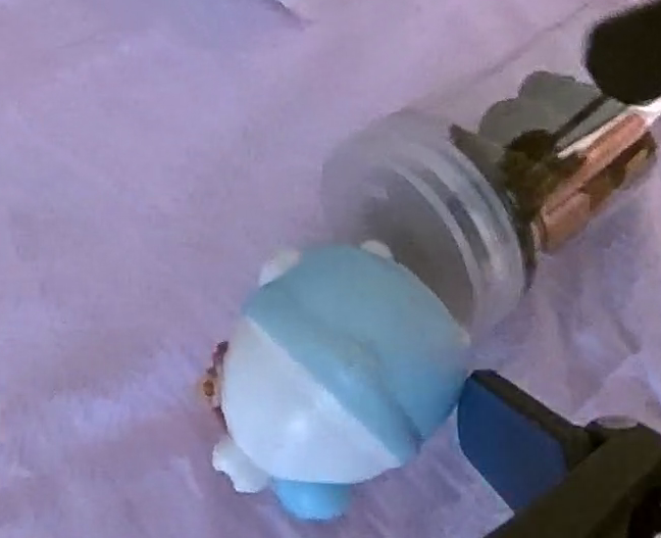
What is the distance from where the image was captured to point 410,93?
0.221 m

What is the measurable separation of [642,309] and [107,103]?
6.27 inches

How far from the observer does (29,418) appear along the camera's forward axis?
0.528ft

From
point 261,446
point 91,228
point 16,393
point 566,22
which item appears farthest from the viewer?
point 566,22

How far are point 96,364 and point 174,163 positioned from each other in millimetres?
61

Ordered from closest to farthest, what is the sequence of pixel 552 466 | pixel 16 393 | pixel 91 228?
pixel 552 466 < pixel 16 393 < pixel 91 228

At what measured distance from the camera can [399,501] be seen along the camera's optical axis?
161 mm

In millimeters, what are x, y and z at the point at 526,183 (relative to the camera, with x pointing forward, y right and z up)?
(152, 40, 17)

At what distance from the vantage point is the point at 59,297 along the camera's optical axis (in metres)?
0.177

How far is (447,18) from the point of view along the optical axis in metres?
0.239

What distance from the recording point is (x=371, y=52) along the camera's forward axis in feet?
0.748

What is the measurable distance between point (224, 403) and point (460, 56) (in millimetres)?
140

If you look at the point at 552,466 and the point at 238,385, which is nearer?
the point at 552,466

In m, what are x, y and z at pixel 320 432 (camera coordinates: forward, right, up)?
(0.132, -0.001, -0.029)

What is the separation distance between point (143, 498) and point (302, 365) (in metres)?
0.052

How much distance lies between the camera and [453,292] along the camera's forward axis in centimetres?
14.9

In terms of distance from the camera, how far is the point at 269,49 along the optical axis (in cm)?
22.5

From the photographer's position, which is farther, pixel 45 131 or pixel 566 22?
pixel 566 22

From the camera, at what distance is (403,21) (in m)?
0.236

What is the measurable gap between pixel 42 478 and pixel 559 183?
12.9 cm

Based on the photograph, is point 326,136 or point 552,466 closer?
point 552,466

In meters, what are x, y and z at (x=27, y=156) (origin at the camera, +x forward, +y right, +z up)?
(0.197, -0.084, 0.030)

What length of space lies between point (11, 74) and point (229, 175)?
7.7cm
